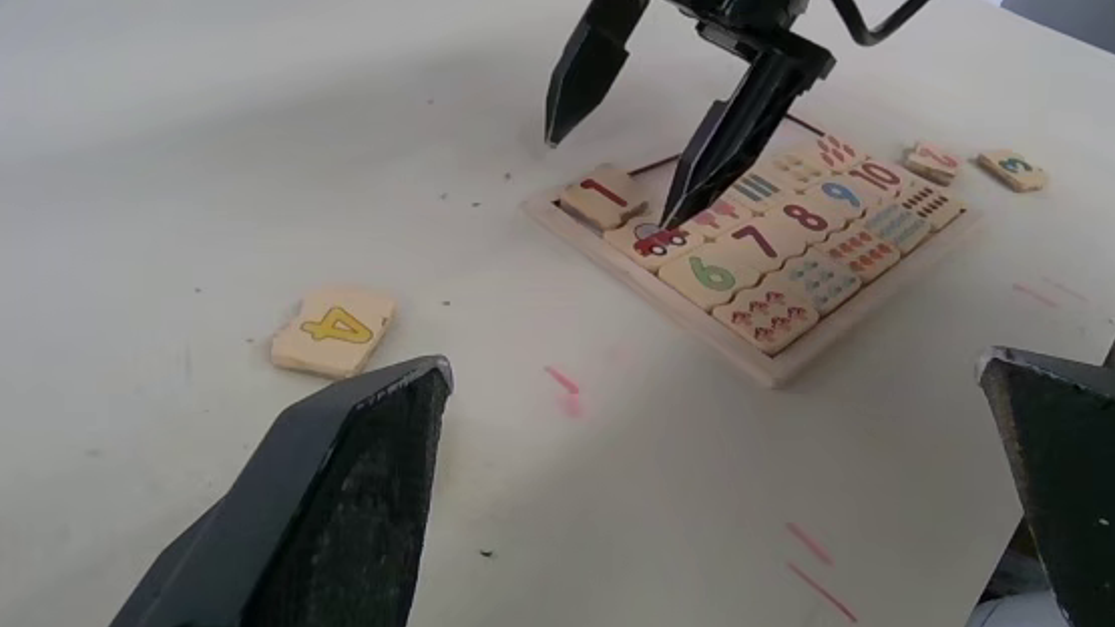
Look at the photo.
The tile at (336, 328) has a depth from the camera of 23.9 cm.
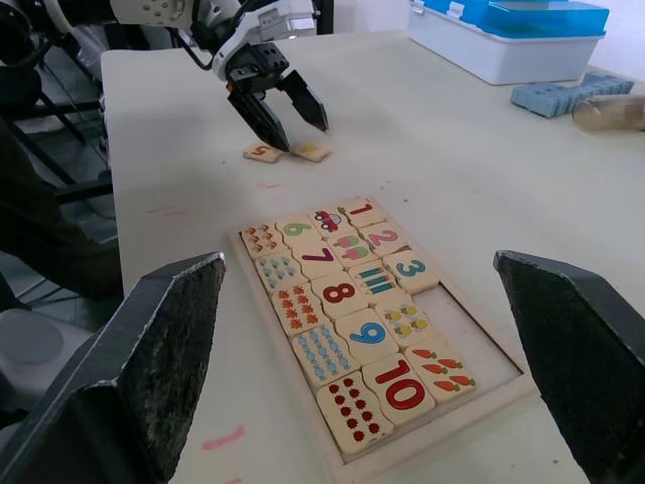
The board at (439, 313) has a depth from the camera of 25.1 cm.
